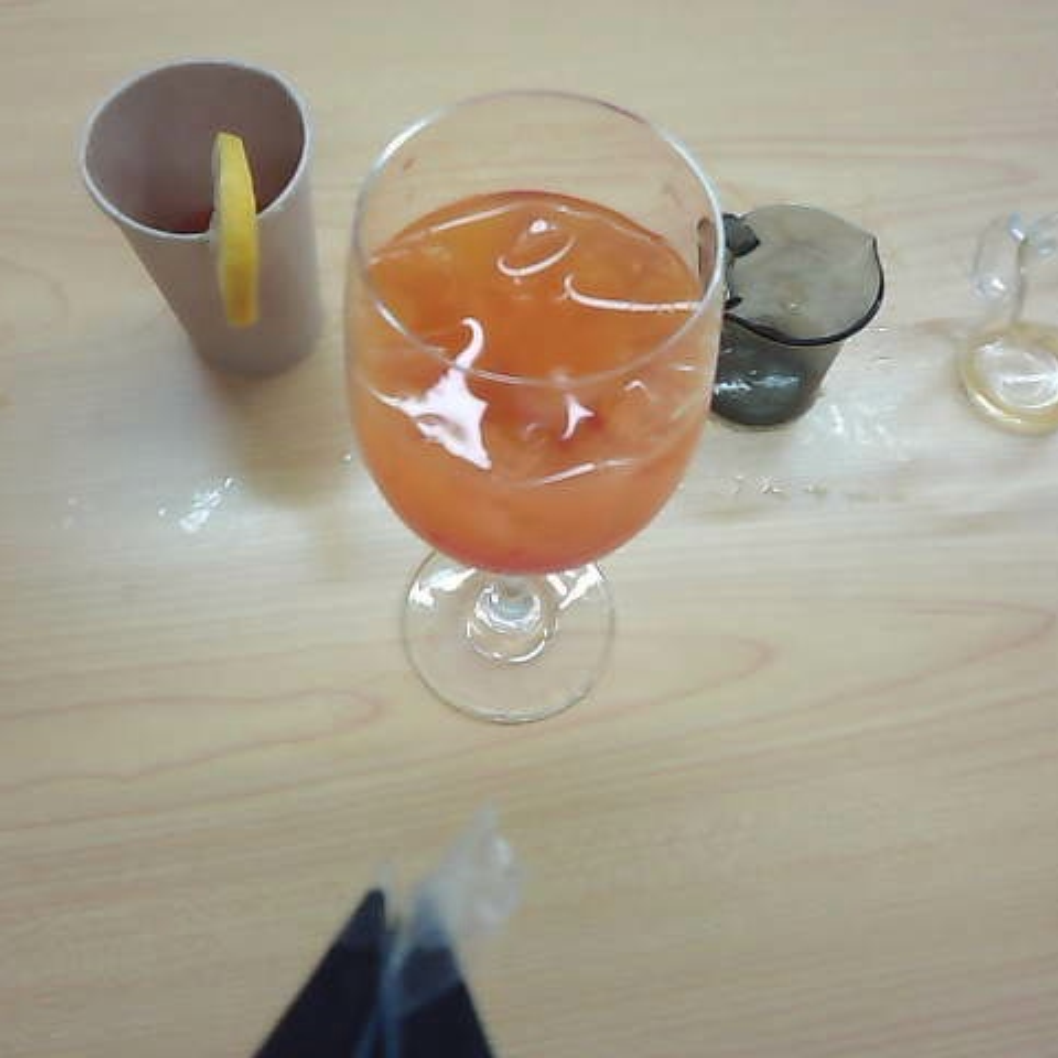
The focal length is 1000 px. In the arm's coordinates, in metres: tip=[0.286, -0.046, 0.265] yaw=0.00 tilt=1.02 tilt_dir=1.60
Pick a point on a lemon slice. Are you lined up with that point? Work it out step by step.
Lemon slice: pixel (236, 210)
Spot straight below the gripper: (481, 1045)
Error right in the image ≈ -0.068 m
Error up in the image ≈ 0.198 m
Image right, in the arm's axes = (cos(yaw), sin(yaw)) = (cos(0.00), sin(0.00)) = (1.000, 0.000)
Image up, in the arm's axes = (-sin(yaw), cos(yaw)) = (0.000, 1.000)
Move = error right × image right + error up × image up = -0.068 × (1.000, 0.000) + 0.198 × (0.000, 1.000) = (-0.068, 0.198) m
New position = tip + move = (0.286, -0.046) + (-0.068, 0.198) = (0.218, 0.152) m
Distance to move = √((-0.068)² + 0.198²) = 0.209 m
Lined up (within 0.02 m)? 0.209 ≥ 0.02, so no
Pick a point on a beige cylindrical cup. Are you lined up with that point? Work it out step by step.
Beige cylindrical cup: pixel (148, 142)
Spot straight below the gripper: (481, 1045)
Error right in the image ≈ -0.118 m
Error up in the image ≈ 0.268 m
Image right, in the arm's axes = (cos(yaw), sin(yaw)) = (cos(0.00), sin(0.00)) = (1.000, 0.000)
Image up, in the arm's axes = (-sin(yaw), cos(yaw)) = (0.000, 1.000)
Move = error right × image right + error up × image up = -0.118 × (1.000, 0.000) + 0.268 × (0.000, 1.000) = (-0.118, 0.268) m
New position = tip + move = (0.286, -0.046) + (-0.118, 0.268) = (0.168, 0.222) m
Distance to move = √((-0.118)² + 0.268²) = 0.293 m
Lined up (within 0.02 m)? 0.293 ≥ 0.02, so no
